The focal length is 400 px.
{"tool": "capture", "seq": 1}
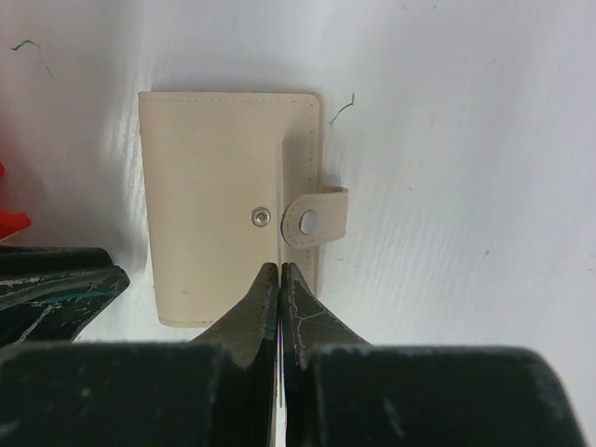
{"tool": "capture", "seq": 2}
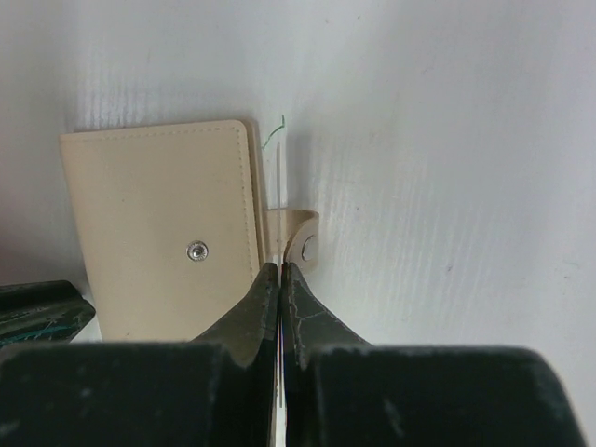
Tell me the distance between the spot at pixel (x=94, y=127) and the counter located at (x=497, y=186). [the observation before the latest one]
189 mm
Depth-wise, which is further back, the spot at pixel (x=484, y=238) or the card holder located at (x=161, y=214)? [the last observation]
The spot at pixel (x=484, y=238)
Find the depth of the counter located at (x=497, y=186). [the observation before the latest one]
199 mm
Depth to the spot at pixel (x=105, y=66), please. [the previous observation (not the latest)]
164 mm
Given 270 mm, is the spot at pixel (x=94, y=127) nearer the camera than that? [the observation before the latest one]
Yep
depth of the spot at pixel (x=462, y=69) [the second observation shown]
170 mm
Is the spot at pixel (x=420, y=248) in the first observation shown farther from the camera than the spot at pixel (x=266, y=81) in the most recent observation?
Yep
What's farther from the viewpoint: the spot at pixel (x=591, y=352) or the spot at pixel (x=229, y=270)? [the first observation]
The spot at pixel (x=591, y=352)
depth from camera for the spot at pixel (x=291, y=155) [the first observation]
168 mm
